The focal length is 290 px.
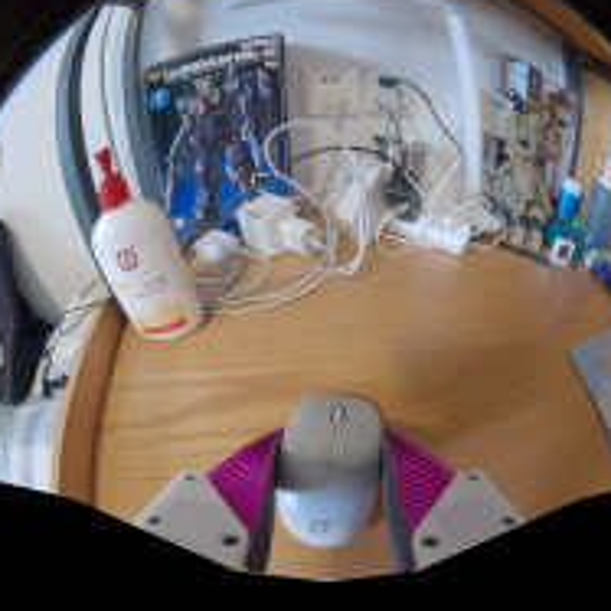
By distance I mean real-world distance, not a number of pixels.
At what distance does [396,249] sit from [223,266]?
0.760 ft

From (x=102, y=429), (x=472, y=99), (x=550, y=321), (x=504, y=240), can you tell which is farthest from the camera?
(x=504, y=240)

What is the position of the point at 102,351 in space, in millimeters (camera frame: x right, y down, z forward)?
(-229, 46, 256)

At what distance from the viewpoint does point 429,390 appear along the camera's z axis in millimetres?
214

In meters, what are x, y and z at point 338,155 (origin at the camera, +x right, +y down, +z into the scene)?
(0.049, -0.248, 0.421)

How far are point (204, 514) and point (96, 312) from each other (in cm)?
30.0

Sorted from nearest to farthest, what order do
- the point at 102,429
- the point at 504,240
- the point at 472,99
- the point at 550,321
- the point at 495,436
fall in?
1. the point at 495,436
2. the point at 102,429
3. the point at 550,321
4. the point at 472,99
5. the point at 504,240

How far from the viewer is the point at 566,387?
0.185 metres

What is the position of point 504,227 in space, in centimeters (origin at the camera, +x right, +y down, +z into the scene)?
(32.8, -13.8, 37.8)

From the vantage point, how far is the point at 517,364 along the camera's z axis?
0.217 metres

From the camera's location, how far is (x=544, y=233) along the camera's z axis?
367 mm

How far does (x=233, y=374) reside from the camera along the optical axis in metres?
0.246

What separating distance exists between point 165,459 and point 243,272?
237 mm

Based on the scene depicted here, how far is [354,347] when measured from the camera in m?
0.255

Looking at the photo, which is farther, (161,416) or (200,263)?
(200,263)

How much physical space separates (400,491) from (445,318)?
0.223m

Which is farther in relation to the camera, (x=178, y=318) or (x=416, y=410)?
(x=178, y=318)

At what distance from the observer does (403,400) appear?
21.1 centimetres

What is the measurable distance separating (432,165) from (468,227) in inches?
7.80

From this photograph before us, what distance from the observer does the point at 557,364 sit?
20.6 centimetres

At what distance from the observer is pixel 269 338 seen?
0.895 feet

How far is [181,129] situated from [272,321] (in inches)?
11.03

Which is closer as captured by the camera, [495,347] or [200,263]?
[495,347]
